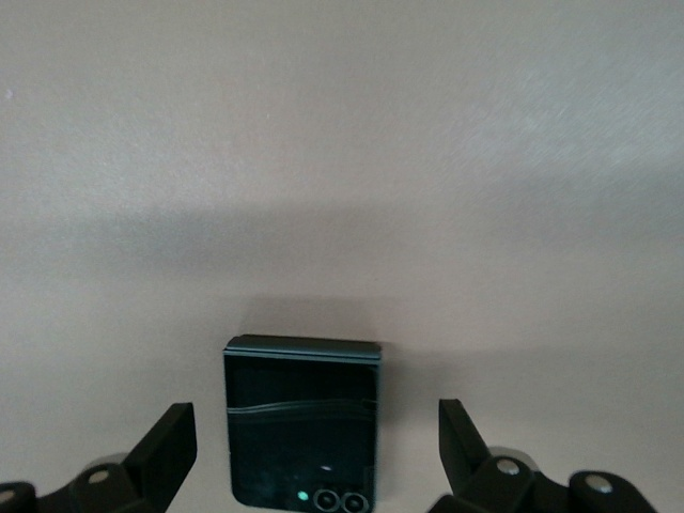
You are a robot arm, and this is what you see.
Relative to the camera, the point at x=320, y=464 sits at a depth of 19.3 centimeters.
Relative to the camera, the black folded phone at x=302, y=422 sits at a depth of 19.0 centimeters.
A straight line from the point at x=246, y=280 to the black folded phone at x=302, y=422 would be 7.1 centimeters long.
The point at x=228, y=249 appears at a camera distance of 19.7 centimeters.
